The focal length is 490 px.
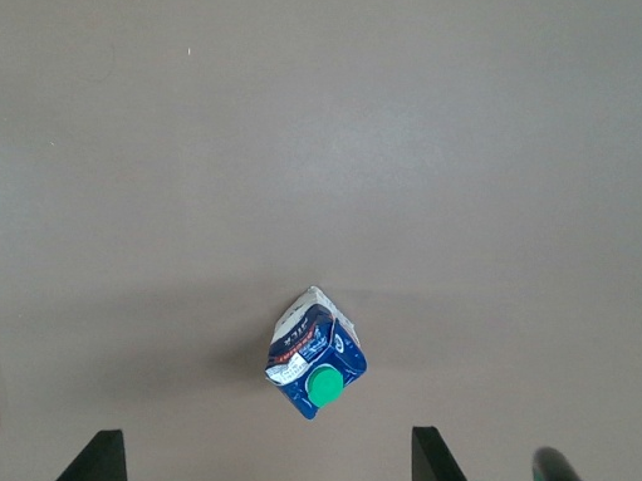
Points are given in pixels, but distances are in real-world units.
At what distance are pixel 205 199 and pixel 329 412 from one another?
1.058 ft

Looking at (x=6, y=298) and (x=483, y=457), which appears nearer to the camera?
(x=6, y=298)

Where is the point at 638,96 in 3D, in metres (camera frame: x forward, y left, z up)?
(0.630, -0.399, 0.181)

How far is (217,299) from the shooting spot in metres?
0.618

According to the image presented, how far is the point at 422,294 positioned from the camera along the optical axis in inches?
24.91

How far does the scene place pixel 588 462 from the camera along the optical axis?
0.662m

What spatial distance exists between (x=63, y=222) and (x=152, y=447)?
0.317 m

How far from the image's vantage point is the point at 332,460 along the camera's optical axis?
0.641m

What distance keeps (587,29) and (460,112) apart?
0.608 ft

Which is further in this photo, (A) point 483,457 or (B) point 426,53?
(A) point 483,457

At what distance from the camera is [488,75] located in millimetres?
618

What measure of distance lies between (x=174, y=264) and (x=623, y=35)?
630 millimetres

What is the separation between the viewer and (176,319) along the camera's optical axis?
617 mm

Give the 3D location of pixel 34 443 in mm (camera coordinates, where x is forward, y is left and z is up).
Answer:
(617, 382, -271)

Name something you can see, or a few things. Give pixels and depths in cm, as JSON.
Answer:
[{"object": "milk", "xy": [317, 371], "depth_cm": 42.4}]

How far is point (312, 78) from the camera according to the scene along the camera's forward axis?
60.6 cm

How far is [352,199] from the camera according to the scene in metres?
0.619
